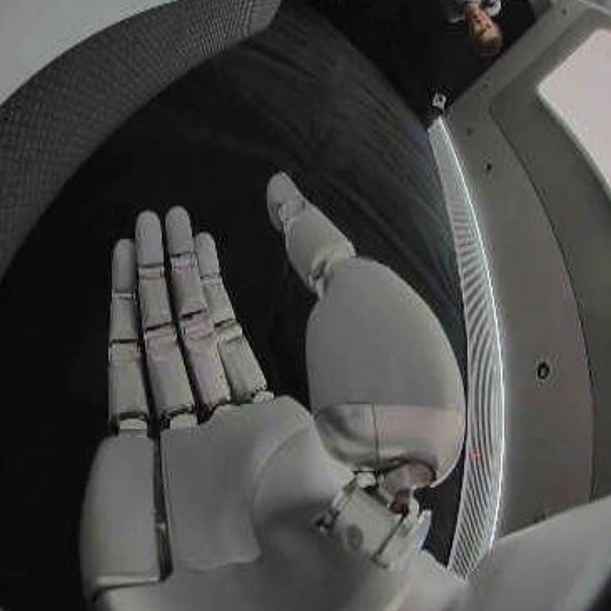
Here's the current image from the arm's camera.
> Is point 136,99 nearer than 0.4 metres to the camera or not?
yes
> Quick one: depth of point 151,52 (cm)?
about 15.7 centimetres
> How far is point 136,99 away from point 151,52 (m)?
about 0.057 metres
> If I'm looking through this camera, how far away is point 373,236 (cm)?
about 87.3 centimetres
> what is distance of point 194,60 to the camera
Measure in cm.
about 26.3 centimetres
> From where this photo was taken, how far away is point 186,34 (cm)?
about 19.4 centimetres
